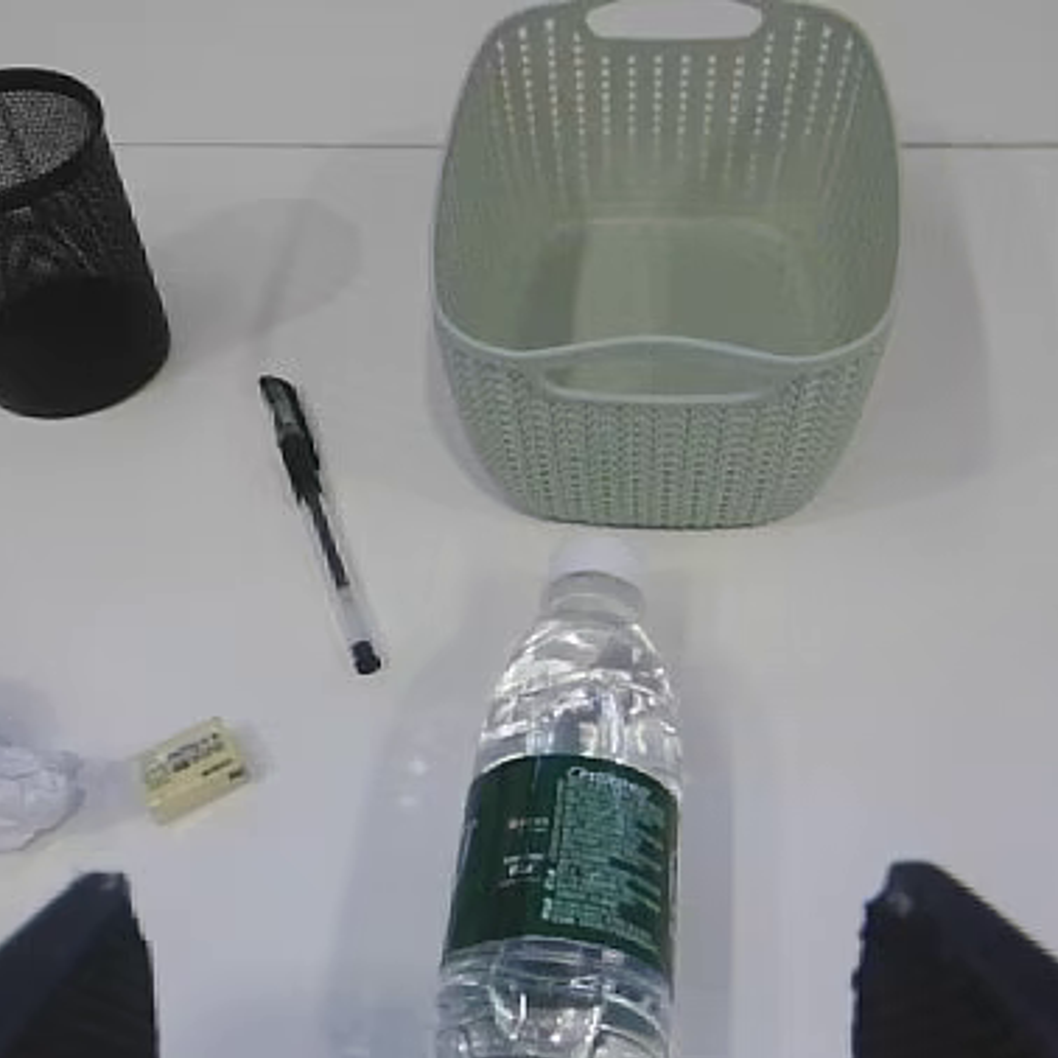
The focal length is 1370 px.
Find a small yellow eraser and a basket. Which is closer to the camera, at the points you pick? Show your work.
Small yellow eraser: pixel (197, 768), depth ≈ 43.0 cm
Basket: pixel (667, 216), depth ≈ 59.4 cm
Compare the depths: 43.0 < 59.4
Closer: small yellow eraser
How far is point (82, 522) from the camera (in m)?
0.515
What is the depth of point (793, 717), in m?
0.442
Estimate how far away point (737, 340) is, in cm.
55.0
